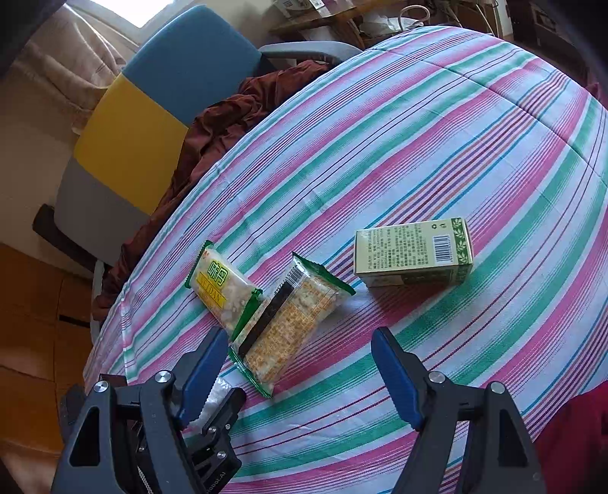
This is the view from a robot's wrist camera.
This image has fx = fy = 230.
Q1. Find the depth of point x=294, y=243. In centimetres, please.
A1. 20.6

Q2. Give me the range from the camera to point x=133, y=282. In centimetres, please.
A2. 37.0

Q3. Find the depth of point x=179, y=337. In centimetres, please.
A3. 25.1

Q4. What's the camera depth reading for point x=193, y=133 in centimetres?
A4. 42.2

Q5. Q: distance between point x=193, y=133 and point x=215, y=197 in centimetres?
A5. 26.5

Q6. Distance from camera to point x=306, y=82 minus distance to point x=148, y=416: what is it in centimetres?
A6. 31.8

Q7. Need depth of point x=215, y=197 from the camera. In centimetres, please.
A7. 29.8

